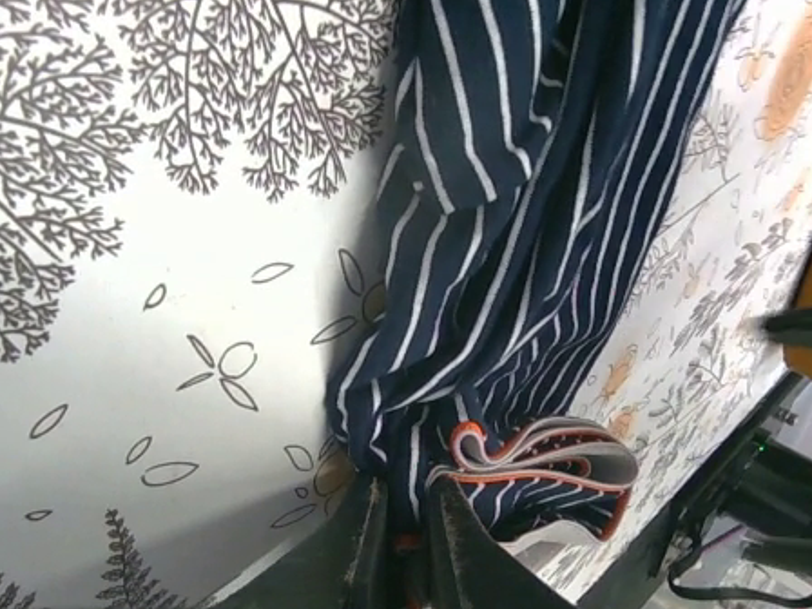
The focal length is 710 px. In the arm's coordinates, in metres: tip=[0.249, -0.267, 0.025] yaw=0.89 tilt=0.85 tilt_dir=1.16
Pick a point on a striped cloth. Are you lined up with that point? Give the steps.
Striped cloth: at (555, 78)
Spot straight below the gripper: (370, 465)
Gap right in the image ≈ 0.029 m
Gap up in the image ≈ 0.077 m
Image right, in the arm's axes = (cos(yaw), sin(yaw)) = (cos(0.89), sin(0.89)) = (0.629, 0.777)
Image up, in the arm's axes = (-sin(yaw), cos(yaw)) = (-0.777, 0.629)
Move = gap right · image right + gap up · image up = 0.029 · (0.629, 0.777) + 0.077 · (-0.777, 0.629) = (-0.042, 0.071) m
Target = tip + move = (0.249, -0.267) + (-0.042, 0.071) = (0.207, -0.196) m
Length of the move = √((-0.042)² + 0.071²) = 0.082 m
Lined up (within 0.02 m)? 0.082 ≥ 0.02, so no
